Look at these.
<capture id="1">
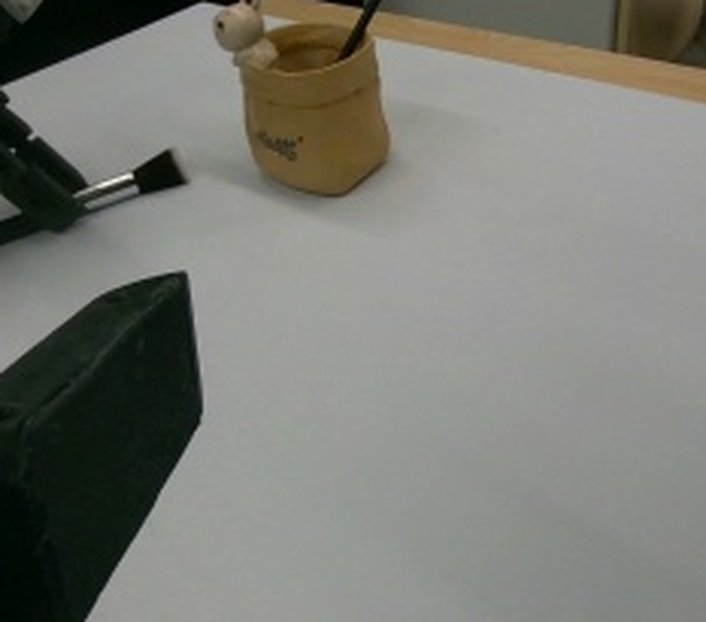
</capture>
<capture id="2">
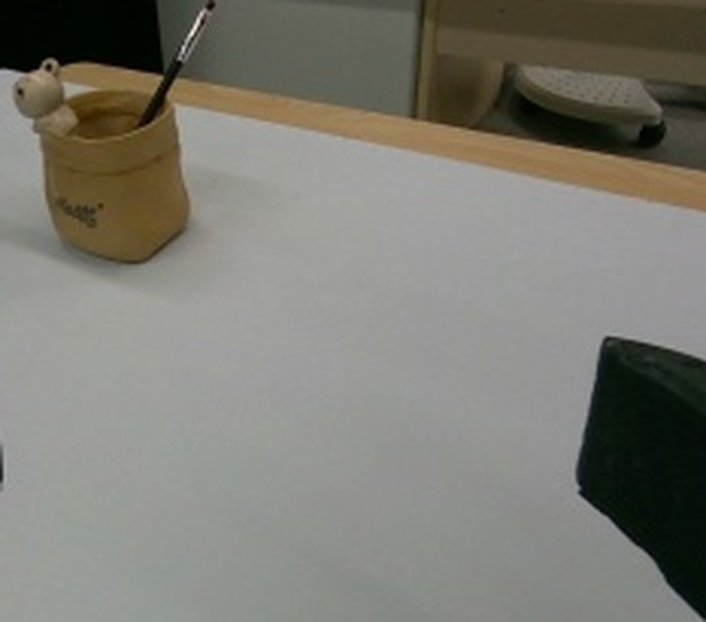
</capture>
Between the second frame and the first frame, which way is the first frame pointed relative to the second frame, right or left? Left
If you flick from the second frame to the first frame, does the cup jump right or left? Right
